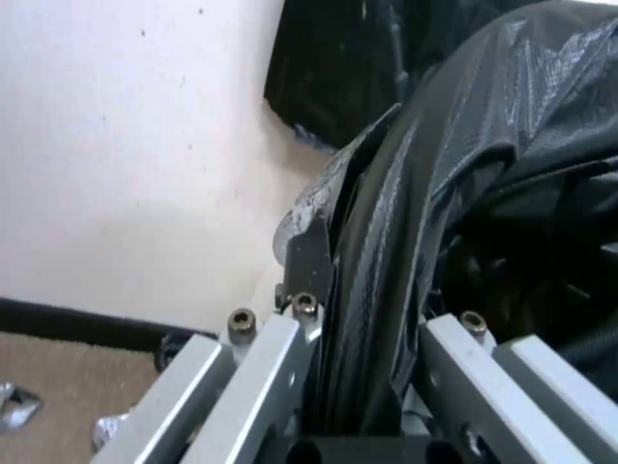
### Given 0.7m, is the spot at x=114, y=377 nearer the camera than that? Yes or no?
Yes

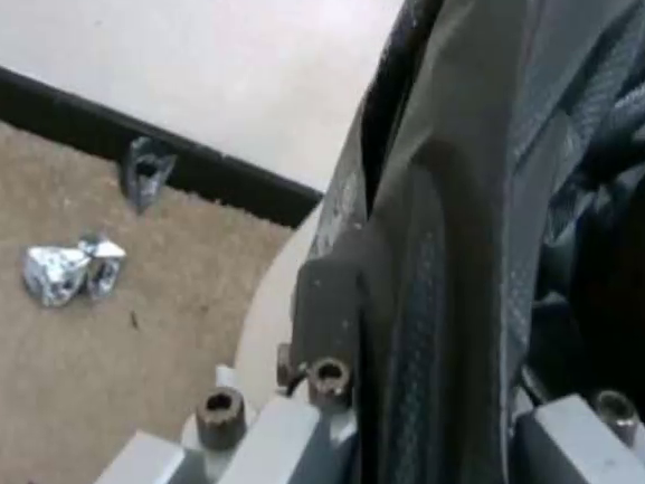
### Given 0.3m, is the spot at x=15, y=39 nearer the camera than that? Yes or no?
No

